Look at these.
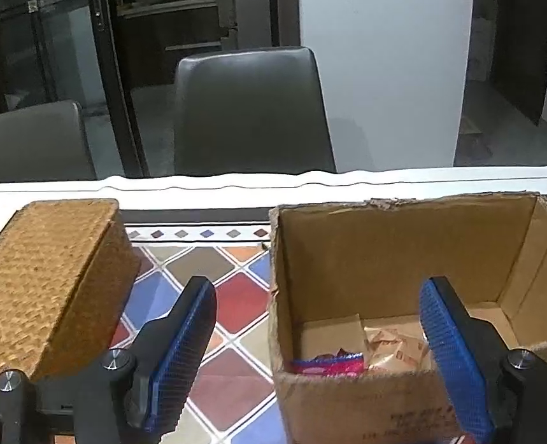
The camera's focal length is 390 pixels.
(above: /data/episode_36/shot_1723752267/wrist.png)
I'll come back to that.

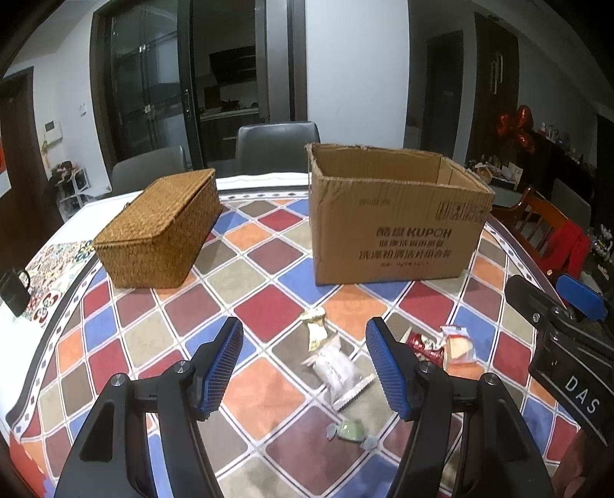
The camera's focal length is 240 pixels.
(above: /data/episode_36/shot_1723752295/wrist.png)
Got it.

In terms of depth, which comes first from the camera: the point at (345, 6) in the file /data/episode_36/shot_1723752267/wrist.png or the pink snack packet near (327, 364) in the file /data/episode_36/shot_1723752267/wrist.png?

The pink snack packet near (327, 364) in the file /data/episode_36/shot_1723752267/wrist.png

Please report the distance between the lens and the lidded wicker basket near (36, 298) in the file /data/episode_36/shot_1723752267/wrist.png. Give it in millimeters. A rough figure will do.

318 millimetres

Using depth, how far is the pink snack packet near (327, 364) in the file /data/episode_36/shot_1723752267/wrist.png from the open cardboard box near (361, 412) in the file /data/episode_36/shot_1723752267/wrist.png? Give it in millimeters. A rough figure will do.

83 millimetres

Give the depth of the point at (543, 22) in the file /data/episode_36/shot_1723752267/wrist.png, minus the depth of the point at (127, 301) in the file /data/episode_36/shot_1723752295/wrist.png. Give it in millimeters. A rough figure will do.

1716 millimetres

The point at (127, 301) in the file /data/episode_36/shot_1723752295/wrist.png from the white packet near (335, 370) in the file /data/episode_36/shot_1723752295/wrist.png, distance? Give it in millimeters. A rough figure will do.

320 millimetres

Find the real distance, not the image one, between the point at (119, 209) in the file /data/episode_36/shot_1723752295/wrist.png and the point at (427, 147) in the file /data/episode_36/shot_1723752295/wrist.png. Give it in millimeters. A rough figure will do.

3580 millimetres

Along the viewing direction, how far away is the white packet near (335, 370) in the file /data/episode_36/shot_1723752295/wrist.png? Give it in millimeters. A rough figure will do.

198 millimetres

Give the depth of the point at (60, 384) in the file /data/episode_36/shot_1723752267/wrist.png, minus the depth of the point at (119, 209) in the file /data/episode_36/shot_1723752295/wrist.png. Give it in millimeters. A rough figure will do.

-493 millimetres

